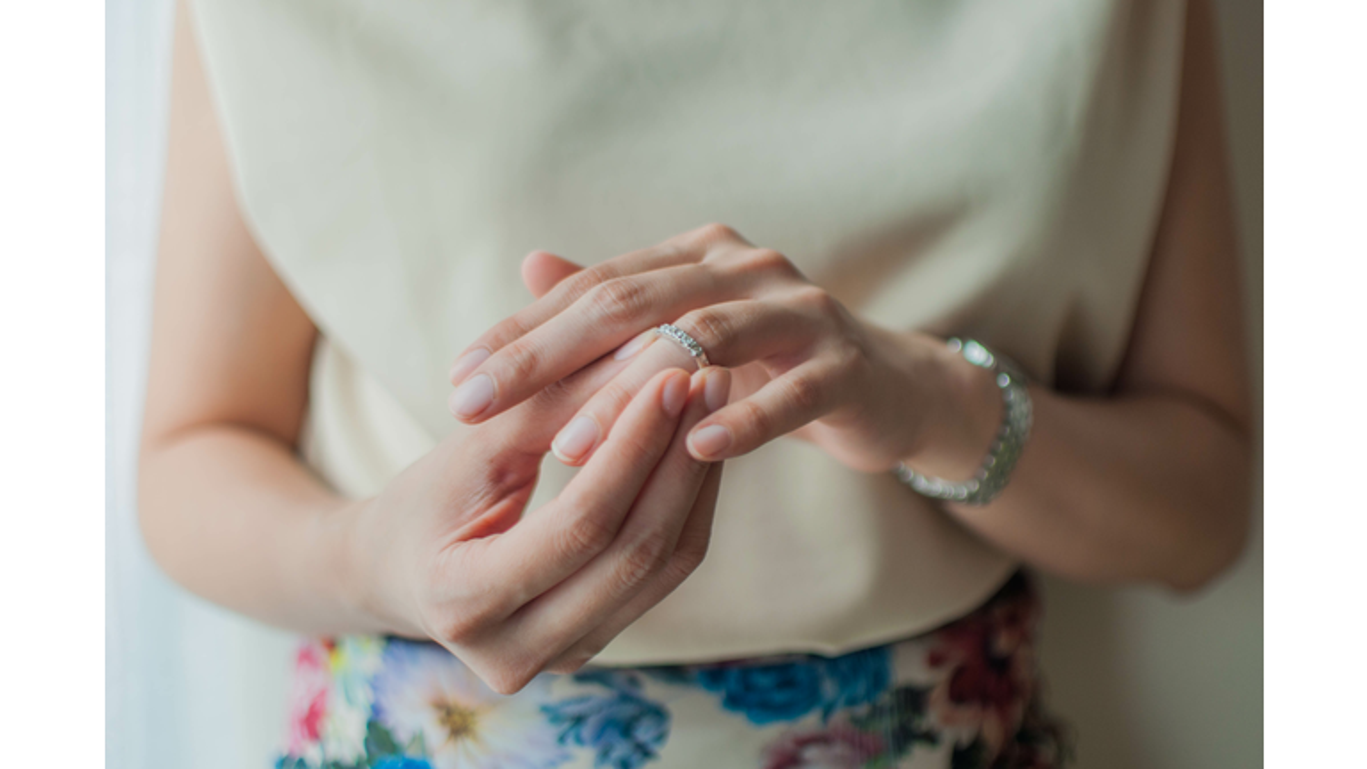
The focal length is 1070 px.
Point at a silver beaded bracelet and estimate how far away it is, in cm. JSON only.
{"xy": [999, 445], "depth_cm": 39.0}
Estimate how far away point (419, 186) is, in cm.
38.8
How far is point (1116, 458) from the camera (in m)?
0.430
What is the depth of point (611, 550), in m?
0.281
